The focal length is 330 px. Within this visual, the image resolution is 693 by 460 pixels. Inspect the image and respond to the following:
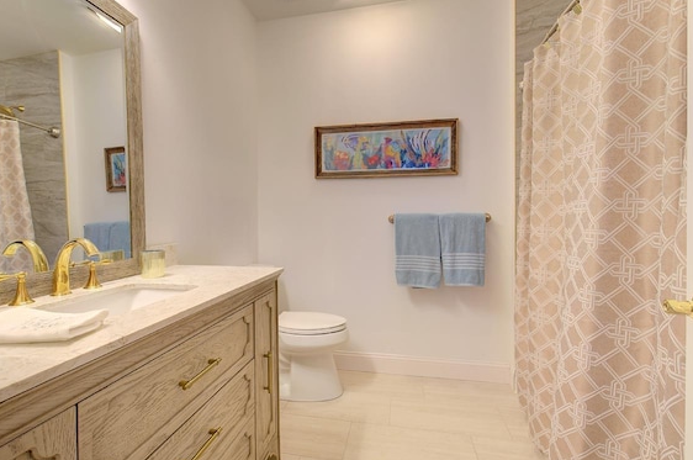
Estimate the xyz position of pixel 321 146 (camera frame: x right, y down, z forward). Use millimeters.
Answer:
(-187, -603, 2327)

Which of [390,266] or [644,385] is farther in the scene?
[390,266]

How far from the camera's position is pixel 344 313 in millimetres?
2378

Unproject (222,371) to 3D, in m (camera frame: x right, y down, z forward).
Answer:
(-0.37, 0.42, 0.97)

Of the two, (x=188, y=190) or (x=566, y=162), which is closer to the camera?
(x=566, y=162)

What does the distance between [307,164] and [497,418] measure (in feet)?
6.31

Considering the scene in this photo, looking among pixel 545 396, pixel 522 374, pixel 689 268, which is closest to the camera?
pixel 689 268

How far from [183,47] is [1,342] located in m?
1.51

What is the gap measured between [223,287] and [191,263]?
0.75 metres

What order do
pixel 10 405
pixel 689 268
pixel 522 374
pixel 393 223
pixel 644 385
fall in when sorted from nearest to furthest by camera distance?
pixel 10 405
pixel 689 268
pixel 644 385
pixel 522 374
pixel 393 223

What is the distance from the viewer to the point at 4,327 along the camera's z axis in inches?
23.3

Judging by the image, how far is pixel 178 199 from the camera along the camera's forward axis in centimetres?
154

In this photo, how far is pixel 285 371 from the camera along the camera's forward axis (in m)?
2.15

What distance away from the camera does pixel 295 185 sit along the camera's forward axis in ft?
7.85

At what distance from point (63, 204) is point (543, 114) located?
6.48 ft

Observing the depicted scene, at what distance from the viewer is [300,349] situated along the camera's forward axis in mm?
1853

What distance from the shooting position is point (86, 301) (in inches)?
37.8

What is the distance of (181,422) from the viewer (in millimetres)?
803

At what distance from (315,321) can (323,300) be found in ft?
1.44

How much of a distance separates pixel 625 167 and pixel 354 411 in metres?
1.66

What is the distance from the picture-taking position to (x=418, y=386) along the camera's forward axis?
7.06 feet

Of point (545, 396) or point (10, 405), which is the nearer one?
point (10, 405)

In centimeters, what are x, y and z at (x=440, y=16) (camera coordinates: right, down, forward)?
(61, -141, 215)
